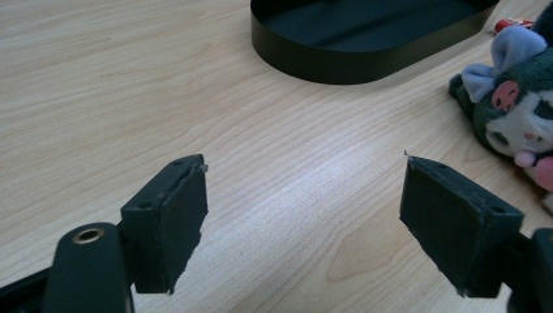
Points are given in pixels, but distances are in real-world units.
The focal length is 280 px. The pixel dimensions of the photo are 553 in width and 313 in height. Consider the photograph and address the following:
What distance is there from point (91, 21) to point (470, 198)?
352 millimetres

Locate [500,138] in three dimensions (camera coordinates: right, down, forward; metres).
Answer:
(0.142, -0.011, 0.179)

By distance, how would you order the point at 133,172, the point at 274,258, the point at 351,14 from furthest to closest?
the point at 351,14, the point at 133,172, the point at 274,258

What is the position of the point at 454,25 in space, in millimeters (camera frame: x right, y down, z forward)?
(163, -120, 257)

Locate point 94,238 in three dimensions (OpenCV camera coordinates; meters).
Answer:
(-0.040, 0.018, 0.062)

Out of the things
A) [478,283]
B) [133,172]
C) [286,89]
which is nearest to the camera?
[478,283]

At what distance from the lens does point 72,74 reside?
22.9 centimetres

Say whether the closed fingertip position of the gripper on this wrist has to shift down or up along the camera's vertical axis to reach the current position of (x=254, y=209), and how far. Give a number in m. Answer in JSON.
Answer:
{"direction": "down", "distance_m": 0.022}

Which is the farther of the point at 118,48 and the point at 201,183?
the point at 118,48

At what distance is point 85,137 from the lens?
187 mm

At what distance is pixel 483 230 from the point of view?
0.064 meters

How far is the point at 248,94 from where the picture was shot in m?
0.222

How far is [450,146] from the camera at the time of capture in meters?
0.196

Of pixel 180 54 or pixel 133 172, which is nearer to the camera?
pixel 133 172

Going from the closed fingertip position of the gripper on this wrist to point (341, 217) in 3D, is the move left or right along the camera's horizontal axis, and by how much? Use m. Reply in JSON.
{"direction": "right", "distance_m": 0.026}

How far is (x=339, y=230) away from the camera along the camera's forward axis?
0.502ft

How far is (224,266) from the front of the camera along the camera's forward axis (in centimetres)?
13.8

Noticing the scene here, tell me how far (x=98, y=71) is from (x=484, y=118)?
11.52 inches

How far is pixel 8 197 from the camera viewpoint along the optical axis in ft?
0.513

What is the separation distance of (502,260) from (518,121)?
14.0 centimetres

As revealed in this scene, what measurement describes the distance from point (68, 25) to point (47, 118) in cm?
13.9

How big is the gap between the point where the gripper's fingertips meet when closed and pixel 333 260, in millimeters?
56

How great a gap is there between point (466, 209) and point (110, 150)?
191 millimetres

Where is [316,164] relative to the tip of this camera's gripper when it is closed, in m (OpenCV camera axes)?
(0.016, -0.002, 0.067)

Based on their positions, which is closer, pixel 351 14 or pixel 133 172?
pixel 133 172

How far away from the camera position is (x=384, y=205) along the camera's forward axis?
16.4cm

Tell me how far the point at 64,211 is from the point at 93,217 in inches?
0.67
